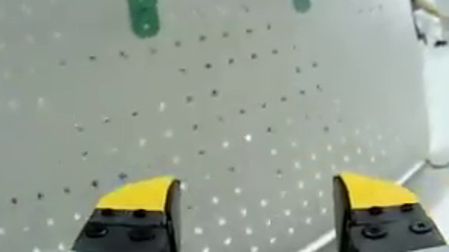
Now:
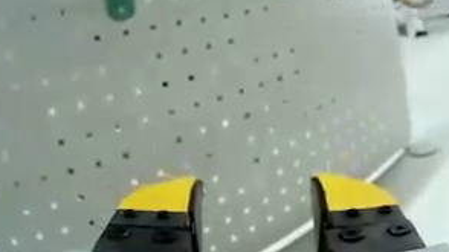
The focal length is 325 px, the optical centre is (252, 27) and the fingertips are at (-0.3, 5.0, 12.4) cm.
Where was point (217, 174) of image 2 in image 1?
[239, 187]
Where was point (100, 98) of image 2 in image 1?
[124, 113]
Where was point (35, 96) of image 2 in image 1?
[60, 112]
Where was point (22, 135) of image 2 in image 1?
[45, 148]
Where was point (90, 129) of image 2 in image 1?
[115, 143]
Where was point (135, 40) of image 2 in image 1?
[159, 56]
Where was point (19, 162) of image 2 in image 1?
[42, 175]
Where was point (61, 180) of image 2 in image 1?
[85, 193]
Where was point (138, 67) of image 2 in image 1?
[162, 83]
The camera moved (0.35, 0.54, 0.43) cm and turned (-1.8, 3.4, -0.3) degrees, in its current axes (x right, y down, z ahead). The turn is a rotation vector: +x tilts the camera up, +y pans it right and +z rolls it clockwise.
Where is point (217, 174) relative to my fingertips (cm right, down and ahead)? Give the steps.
Same point in image 1: (239, 187)
Lens distortion: too large to triangulate
Estimated depth ≈ 29.5 cm
Right of the camera ≈ -3.4 cm
Down from the camera ≈ 14.5 cm
From the fingertips = (right, down, depth) − fingertips = (-3.4, 14.5, 29.5) − (-0.3, 5.0, 12.4) = (-3.1, 9.5, 17.1) cm
Between the fingers? no
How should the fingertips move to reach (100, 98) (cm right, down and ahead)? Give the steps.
Same point in image 1: (124, 113)
Lens distortion: too large to triangulate
Estimated depth ≈ 24.4 cm
Right of the camera ≈ -12.6 cm
Down from the camera ≈ 5.9 cm
From the fingertips = (right, down, depth) − fingertips = (-12.6, 5.9, 24.4) − (-0.3, 5.0, 12.4) = (-12.3, 0.9, 12.0) cm
Between the fingers? no
